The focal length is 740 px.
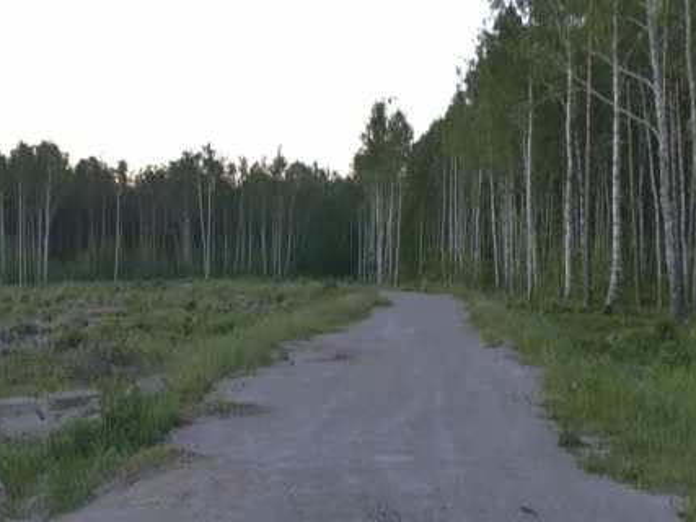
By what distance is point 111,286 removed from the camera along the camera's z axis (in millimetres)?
51331

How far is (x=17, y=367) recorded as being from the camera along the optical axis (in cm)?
1473

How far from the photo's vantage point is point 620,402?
861 cm

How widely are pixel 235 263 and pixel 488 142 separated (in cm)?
4353

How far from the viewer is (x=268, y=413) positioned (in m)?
9.06

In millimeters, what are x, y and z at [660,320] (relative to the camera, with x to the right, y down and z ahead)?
(6495, 1235, 15399)

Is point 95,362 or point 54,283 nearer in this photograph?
point 95,362

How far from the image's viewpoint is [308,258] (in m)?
78.1

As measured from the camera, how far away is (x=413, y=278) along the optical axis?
6274 cm

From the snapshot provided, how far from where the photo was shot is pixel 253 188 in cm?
7382

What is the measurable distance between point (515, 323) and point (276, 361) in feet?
18.7

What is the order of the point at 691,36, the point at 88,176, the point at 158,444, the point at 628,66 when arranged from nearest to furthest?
the point at 158,444 < the point at 691,36 < the point at 628,66 < the point at 88,176

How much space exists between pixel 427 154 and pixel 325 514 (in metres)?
53.0

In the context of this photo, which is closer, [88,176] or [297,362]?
[297,362]

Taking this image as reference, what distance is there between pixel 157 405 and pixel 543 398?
4783mm

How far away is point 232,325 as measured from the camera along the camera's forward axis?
2028cm

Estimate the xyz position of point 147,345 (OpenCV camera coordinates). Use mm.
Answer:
(-4536, 1899, 16802)

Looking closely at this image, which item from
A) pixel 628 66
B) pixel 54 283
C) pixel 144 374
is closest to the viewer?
pixel 144 374

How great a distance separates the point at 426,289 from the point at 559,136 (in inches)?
593

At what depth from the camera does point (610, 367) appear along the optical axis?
35.3ft

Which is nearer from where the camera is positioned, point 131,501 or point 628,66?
point 131,501

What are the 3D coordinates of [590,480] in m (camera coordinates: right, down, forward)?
(2.01, 1.81, 6.14)

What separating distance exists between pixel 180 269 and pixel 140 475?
67976mm
